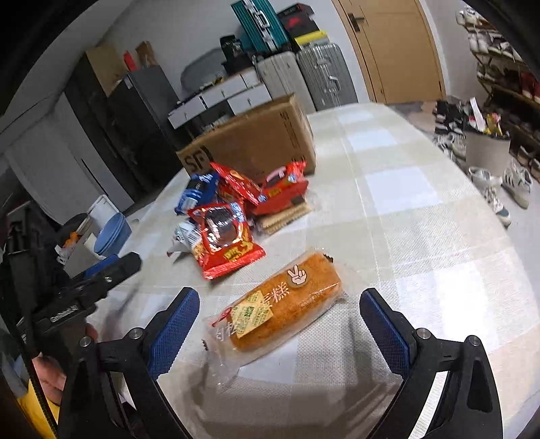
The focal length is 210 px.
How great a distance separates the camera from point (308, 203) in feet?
0.881

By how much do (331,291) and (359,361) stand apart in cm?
5.9

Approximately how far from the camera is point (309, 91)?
4.935 ft

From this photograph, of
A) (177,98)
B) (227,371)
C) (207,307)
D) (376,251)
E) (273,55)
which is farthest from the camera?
(177,98)

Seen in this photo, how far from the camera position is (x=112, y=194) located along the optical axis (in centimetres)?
272.9

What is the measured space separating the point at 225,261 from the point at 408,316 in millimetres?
188

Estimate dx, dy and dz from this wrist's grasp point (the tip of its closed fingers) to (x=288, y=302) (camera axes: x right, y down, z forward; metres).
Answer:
(0.005, 0.013, 0.015)

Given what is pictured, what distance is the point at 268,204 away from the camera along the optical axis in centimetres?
23.7

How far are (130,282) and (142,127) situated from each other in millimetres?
2461

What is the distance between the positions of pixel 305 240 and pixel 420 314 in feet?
0.460

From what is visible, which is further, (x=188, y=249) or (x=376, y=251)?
(x=188, y=249)

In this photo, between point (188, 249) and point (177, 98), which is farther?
point (177, 98)

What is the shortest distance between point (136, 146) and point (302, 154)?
2.819m

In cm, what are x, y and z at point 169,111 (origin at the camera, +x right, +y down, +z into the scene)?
(-132.7, -147.5, 193.2)

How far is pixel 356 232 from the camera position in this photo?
0.669 ft

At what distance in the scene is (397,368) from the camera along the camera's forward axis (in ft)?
0.204

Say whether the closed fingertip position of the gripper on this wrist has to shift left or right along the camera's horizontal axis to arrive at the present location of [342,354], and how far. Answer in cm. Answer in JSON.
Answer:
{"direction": "right", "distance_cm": 4.6}

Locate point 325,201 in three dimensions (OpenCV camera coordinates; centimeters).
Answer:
(5.8, -4.2, 25.7)

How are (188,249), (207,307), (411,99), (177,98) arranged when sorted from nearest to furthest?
(207,307) < (188,249) < (411,99) < (177,98)

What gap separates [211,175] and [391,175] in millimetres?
238

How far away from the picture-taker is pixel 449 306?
114 millimetres

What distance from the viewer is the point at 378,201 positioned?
0.220 metres

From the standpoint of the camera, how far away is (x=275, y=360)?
146 mm

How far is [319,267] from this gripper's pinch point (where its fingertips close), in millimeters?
41

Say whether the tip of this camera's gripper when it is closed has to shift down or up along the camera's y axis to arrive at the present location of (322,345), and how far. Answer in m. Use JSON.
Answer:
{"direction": "down", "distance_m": 0.050}

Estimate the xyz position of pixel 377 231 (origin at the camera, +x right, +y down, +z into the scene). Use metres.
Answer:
(0.099, -0.002, 0.193)

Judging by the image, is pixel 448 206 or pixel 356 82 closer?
pixel 448 206
